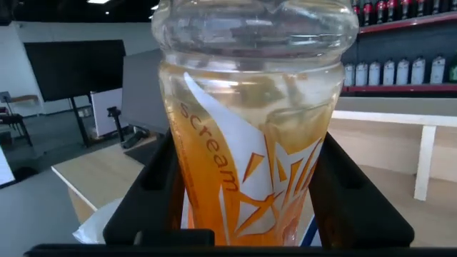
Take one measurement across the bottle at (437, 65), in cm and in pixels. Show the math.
Physical span ~ 18.7 cm
Edges: (436, 83), (439, 55)
Span in the image = sqrt((439 - 436)**2 + (83 - 55)**2) = 28 px
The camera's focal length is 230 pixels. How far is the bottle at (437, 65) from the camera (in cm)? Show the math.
Depth = focal length * physical span / span in the image = 230 * 18.7 / 28 = 153.6 cm
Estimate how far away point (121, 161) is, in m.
0.821
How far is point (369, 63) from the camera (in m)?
1.903
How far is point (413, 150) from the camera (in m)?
0.478
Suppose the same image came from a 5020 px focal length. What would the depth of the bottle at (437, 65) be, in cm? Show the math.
Depth = focal length * physical span / span in the image = 5020 * 18.7 / 28 = 3352.6 cm
